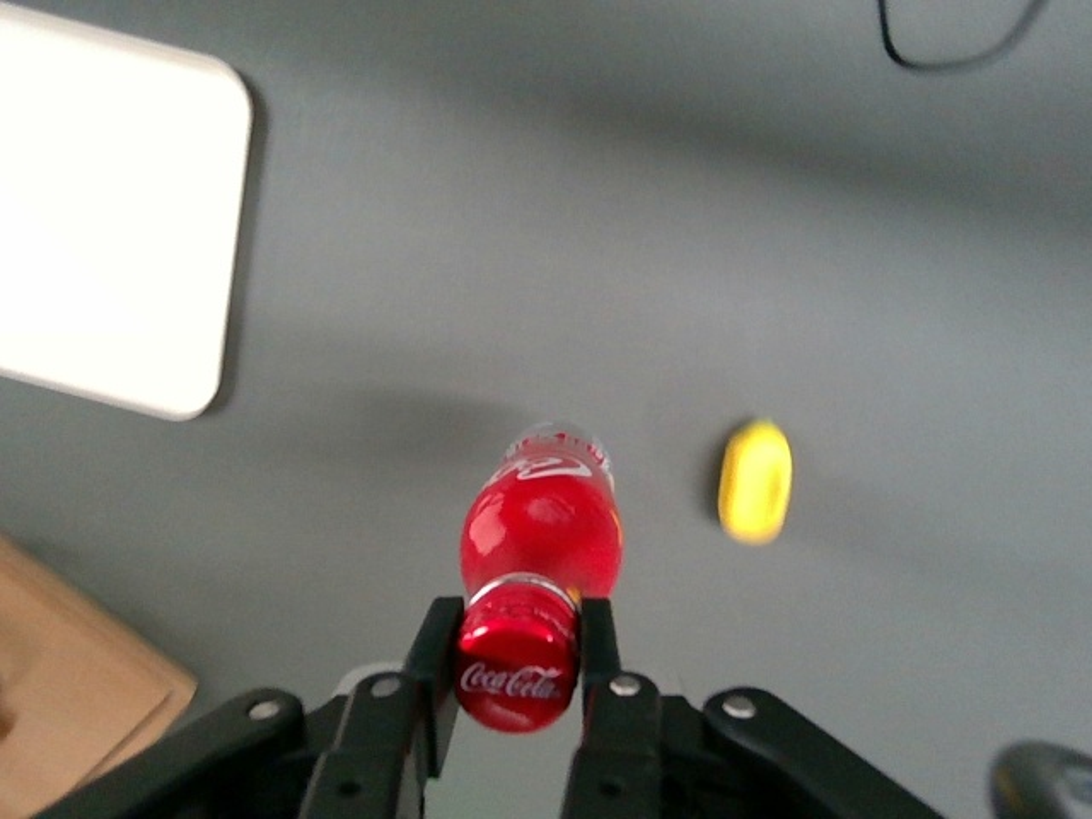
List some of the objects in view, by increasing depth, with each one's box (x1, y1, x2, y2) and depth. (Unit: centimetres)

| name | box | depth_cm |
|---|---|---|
| yellow oval object | [718, 420, 792, 546] | 47.0 |
| white rectangular tray | [0, 3, 251, 420] | 48.0 |
| brown cardboard box | [0, 537, 196, 819] | 51.4 |

